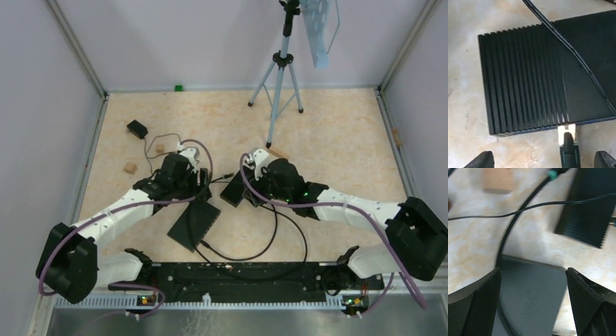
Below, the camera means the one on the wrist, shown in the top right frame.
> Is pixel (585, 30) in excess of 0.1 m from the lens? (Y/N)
Y
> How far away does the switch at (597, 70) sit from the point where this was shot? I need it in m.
About 0.203 m
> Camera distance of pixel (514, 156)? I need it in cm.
About 23.1 cm
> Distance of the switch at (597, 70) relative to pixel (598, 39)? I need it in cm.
About 1.9 cm
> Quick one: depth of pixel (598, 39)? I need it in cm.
About 20.7 cm
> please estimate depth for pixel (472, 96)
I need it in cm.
About 24.4 cm
